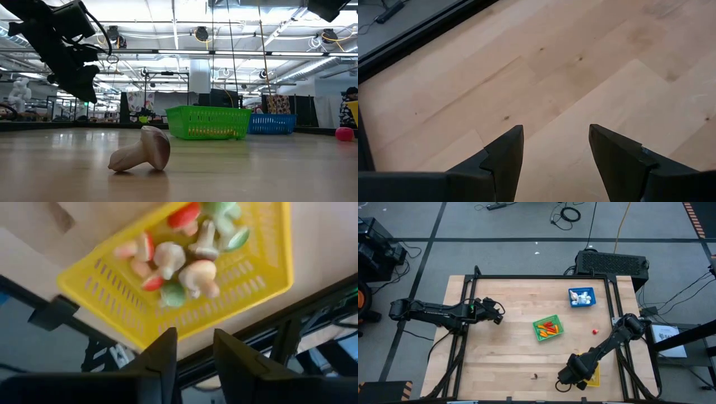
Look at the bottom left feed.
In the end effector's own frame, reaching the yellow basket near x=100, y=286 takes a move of 7.7 cm left, 1.7 cm up and 5.1 cm forward.
